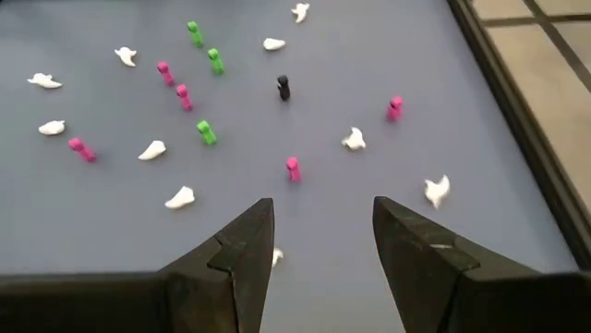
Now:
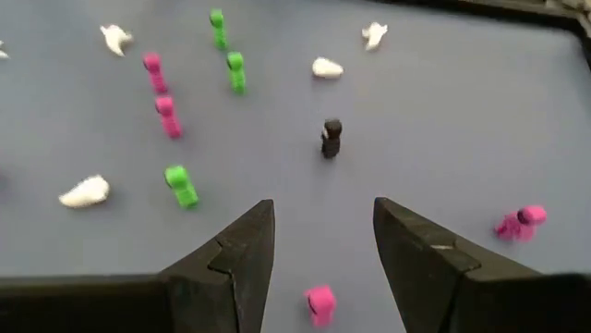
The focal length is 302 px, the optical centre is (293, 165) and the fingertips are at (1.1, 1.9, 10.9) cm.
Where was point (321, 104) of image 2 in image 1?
[275, 69]
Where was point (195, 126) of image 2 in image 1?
[202, 101]
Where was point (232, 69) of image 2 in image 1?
[212, 59]
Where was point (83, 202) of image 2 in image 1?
[154, 153]
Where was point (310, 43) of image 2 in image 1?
[258, 27]
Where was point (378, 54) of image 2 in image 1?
[306, 23]
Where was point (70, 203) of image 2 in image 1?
[148, 157]
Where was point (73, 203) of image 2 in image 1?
[149, 157]
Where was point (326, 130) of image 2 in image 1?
[279, 83]
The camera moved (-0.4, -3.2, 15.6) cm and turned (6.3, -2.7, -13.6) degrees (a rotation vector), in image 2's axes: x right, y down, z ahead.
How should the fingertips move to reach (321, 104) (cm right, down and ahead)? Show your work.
Match in image 1: (275, 69)
Lens distortion: small
Corrected for the turn = (275, 69) rotated by (-6.3, 2.7, 13.6) degrees = (308, 104)
Parallax in x = 308 − 321 = -13 px
Pixels from centre = 308 − 293 = 15 px
Depth = (focal length × move right − pixels from centre × move ahead) / parallax = (302 × (-0.4) − 15 × 15.6) / (-13) = (-120.8 − 234) / (-13) = -354.8 / (-13) = 27.3 cm
Right of the camera = (x − centre x) × depth / focal length = (321 − 293) × 27.3 / 302 = 2.5 cm
Down from the camera = (y − centre y) × depth / focal length = (104 − 165) × 27.3 / 302 = -5.5 cm
Offset = (right, down, depth) − fingertips = (2.5, -5.5, 27.3) − (1.1, 1.9, 10.9) = (1.4, -7.4, 16.4) cm
Between the fingers? no
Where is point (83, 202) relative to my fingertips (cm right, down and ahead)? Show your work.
Match in image 1: (154, 153)
Lens distortion: small
Corrected for the turn = (154, 153) rotated by (-6.3, 2.7, 13.6) degrees = (174, 156)
Parallax in x = 174 − 83 = 91 px
Pixels from centre = 174 − 293 = -119 px
Depth = (focal length × move right − pixels from centre × move ahead) / parallax = (302 × (-0.4) − (-119) × 15.6) / 91 = (-120.8 − (-1856.4)) / 91 = 1735.6 / 91 = 19.1 cm
Right of the camera ≈ -13.5 cm
Down from the camera ≈ 2.3 cm
Offset = (right, down, depth) − fingertips = (-13.5, 2.3, 19.1) − (1.1, 1.9, 10.9) = (-14.6, 0.4, 8.2) cm
Between the fingers? no
